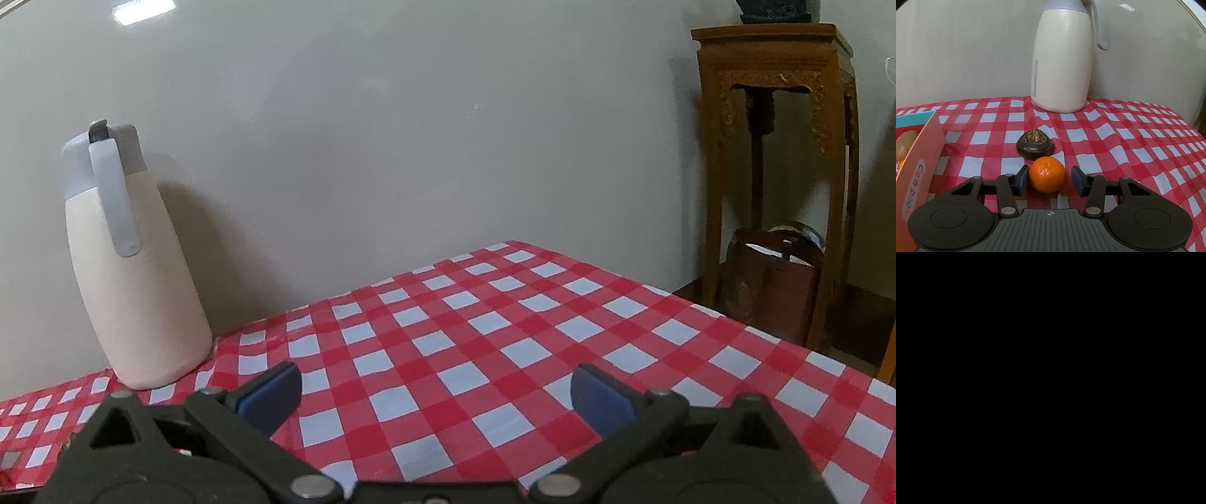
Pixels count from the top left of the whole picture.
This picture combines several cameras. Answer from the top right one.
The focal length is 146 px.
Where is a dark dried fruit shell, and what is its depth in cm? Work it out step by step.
Location: (1034, 144)
Edges: (1024, 157), (1046, 134)
Size in the image = sqrt((1046 - 1024)^2 + (157 - 134)^2) = 32 px
Physical size ≈ 4.0 cm
Depth = focal length * physical size / size in the image = 146 * 4.0 / 32 = 18.2 cm
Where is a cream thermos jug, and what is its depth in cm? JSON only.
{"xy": [1062, 64], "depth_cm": 22.9}
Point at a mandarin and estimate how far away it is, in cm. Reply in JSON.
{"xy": [1047, 175], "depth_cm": 12.7}
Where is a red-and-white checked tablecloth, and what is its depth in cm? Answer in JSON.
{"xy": [1128, 139], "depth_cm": 23.2}
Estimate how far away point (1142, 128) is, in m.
0.270
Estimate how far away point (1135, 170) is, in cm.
17.1
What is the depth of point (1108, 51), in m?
0.339
